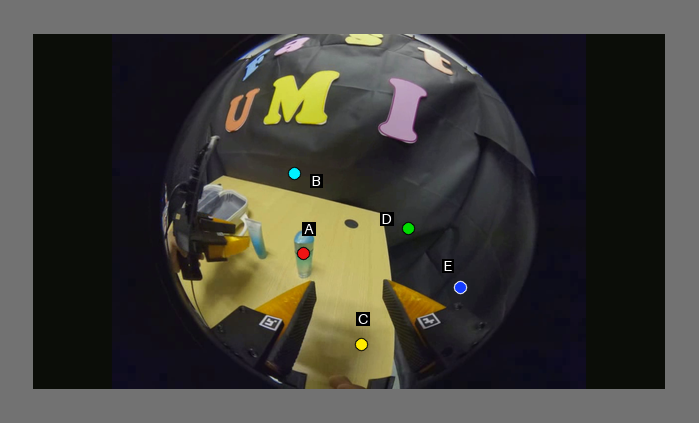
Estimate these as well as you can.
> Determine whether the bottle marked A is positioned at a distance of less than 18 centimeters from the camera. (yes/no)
No
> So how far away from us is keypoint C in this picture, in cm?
About 27.7 centimeters
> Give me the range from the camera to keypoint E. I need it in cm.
About 66.8 centimeters
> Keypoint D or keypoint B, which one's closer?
Keypoint B
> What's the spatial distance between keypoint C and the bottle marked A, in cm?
About 28.0 centimeters
